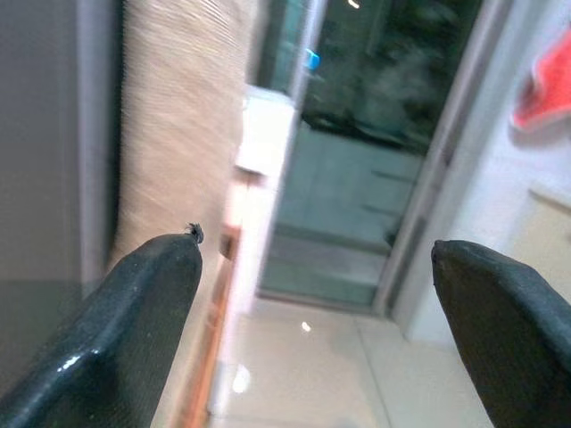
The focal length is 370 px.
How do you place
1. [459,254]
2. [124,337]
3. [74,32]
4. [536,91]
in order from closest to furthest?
1. [124,337]
2. [459,254]
3. [74,32]
4. [536,91]

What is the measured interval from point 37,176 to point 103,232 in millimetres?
38

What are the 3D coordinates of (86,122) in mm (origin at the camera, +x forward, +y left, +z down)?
(154, 85, -40)

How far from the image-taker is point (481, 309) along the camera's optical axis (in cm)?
7.7

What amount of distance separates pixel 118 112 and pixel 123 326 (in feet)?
0.39

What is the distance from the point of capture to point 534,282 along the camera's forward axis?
2.72 inches

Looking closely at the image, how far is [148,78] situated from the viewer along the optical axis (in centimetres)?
14.9

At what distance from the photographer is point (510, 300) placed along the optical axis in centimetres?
6.8

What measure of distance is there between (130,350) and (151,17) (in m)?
0.13

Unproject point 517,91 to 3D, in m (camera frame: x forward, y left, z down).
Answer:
(1.105, -0.711, -0.386)

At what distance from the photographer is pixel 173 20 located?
14.3cm

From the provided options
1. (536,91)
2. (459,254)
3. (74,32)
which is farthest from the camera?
(536,91)

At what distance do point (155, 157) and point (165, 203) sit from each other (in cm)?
2.3

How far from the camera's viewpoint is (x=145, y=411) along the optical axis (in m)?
0.07

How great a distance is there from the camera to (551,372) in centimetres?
6.0

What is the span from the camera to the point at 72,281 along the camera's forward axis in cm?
18.6

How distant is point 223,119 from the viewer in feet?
0.60

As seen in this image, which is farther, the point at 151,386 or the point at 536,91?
the point at 536,91

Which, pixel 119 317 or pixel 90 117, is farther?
pixel 90 117

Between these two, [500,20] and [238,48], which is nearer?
[238,48]

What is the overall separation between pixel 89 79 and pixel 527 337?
0.17 metres

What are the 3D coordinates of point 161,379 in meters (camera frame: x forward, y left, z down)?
(0.076, 0.026, 0.034)

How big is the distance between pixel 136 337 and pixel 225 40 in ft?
0.46
